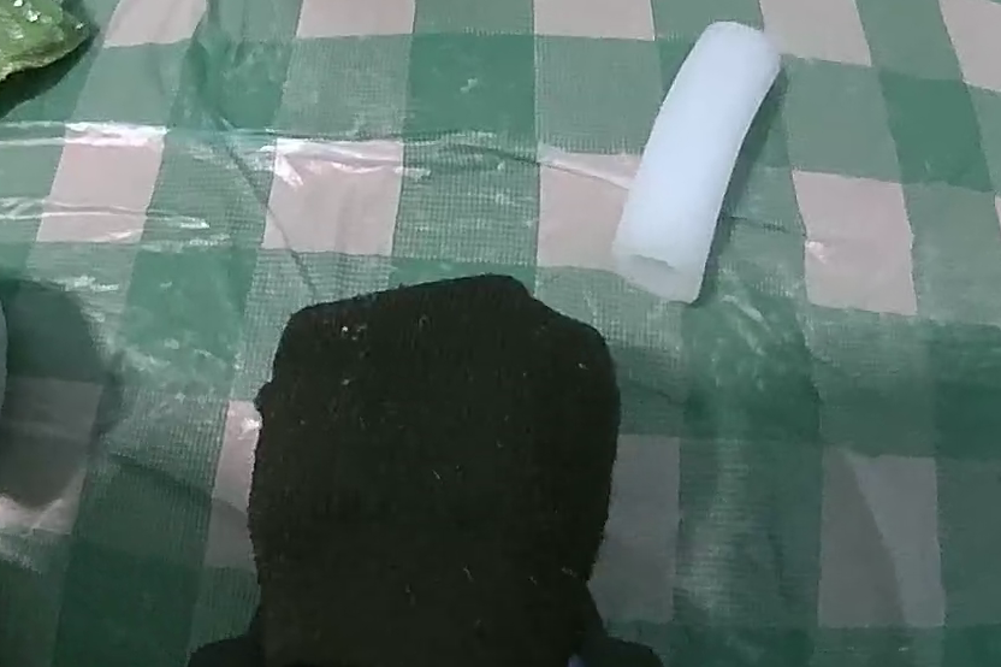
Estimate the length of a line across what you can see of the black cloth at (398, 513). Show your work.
Actual span ≈ 4.4 cm
Edges: (249, 504), (605, 526)
Span in the image = sqrt((605 - 249)^2 + (526 - 504)^2) = 357 px
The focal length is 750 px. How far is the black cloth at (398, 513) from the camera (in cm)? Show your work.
Depth = focal length * actual span / span in the image = 750 * 4.4 / 357 = 9.2 cm
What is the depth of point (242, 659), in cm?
9.3
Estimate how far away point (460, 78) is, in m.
0.162
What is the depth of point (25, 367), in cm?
15.1
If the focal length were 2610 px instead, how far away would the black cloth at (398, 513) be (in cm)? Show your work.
Depth = focal length * actual span / span in the image = 2610 * 4.4 / 357 = 32.2 cm
